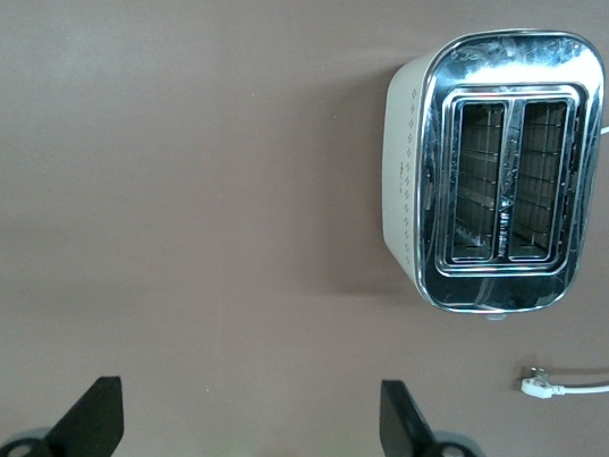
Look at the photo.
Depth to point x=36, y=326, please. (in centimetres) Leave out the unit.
60.1
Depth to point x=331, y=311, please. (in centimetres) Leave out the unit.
60.8
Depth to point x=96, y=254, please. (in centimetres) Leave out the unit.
57.9
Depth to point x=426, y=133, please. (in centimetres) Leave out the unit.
37.6
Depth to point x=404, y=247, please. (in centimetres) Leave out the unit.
44.5
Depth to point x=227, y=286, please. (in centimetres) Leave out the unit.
59.5
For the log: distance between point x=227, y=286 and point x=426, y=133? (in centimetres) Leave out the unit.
34.2
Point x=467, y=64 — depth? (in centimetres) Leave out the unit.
36.2
